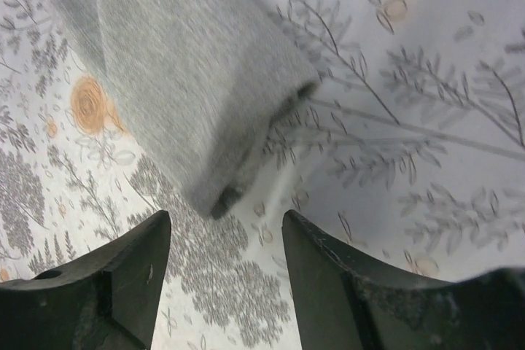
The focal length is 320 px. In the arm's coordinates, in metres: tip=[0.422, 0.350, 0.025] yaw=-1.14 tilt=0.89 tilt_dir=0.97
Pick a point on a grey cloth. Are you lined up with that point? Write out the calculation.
Grey cloth: pixel (200, 68)
Going straight down, the gripper lands at: (245, 209)
Offset right in the image: about -0.011 m
Offset up in the image: about 0.068 m
Image right, in the arm's axes = (cos(yaw), sin(yaw)) = (cos(-1.14), sin(-1.14)) = (0.418, -0.909)
Image up, in the arm's axes = (-sin(yaw), cos(yaw)) = (0.909, 0.418)
Move = offset right * image right + offset up * image up = -0.011 * (0.418, -0.909) + 0.068 * (0.909, 0.418) = (0.057, 0.038) m
Target = tip + move = (0.422, 0.350) + (0.057, 0.038) = (0.479, 0.388) m
Length of the move = sqrt(0.057^2 + 0.038^2) = 0.069 m
Lined up (within 0.02 m)? 0.069 >= 0.02, so no
